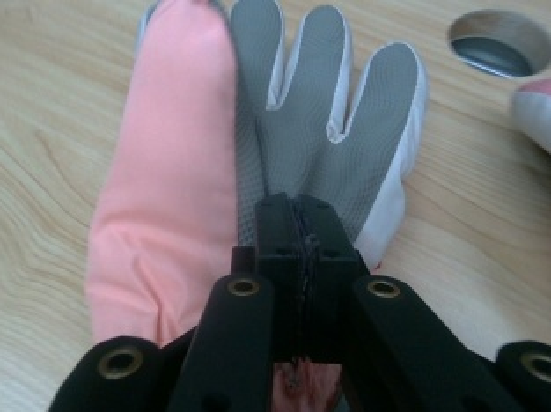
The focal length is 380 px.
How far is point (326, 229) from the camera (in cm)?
8.6
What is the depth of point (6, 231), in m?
0.155
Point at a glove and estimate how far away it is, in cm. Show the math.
Pixel: (324, 154)
Edges: (235, 118), (418, 148)
Span in pixels = √((418 − 235)² + (148 − 118)²) = 185 px
Real span ≈ 6.0 cm
Depth = focal length × real span ÷ span in pixels = 380 × 6.0 ÷ 185 = 12.3 cm
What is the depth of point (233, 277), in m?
0.075
